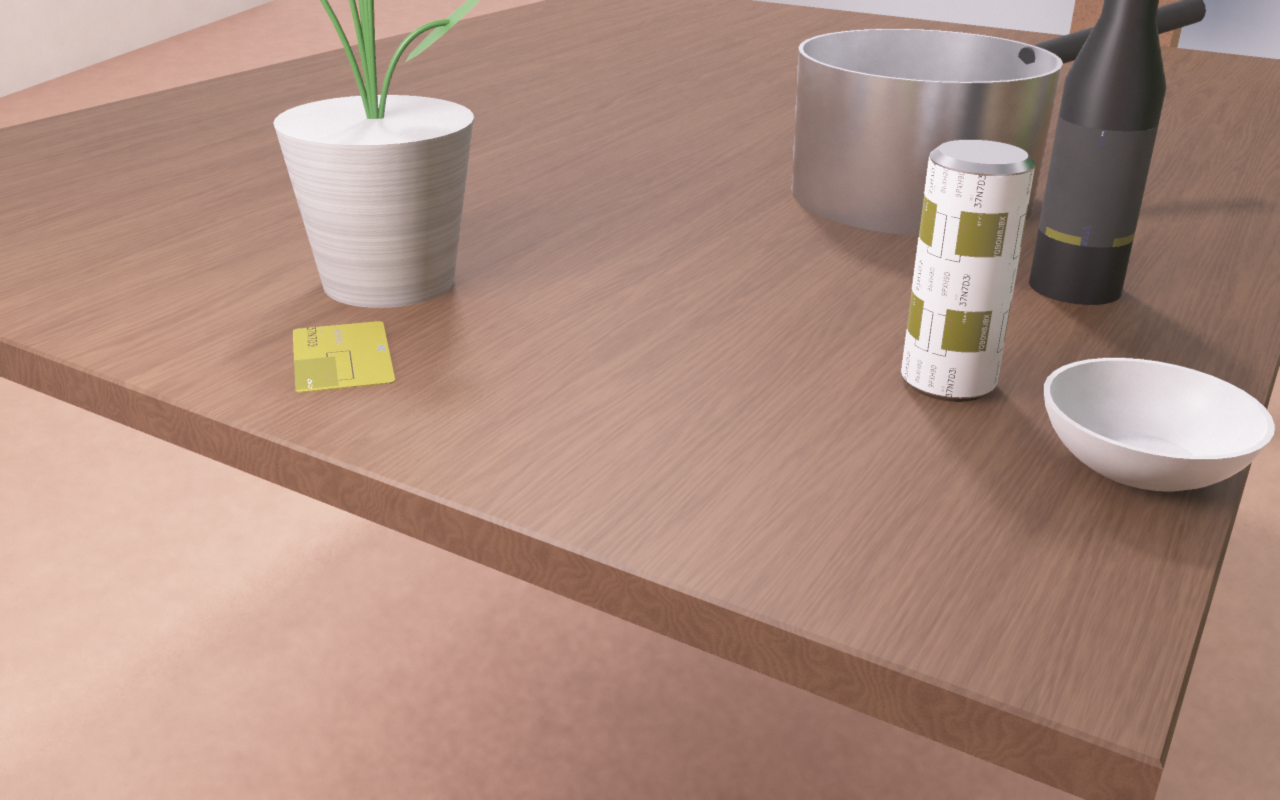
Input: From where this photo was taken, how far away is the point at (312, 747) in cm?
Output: 126.9
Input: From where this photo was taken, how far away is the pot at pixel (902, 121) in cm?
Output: 86.4
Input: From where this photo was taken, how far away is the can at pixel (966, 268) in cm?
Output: 62.2
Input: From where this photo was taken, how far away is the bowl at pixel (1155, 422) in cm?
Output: 62.6
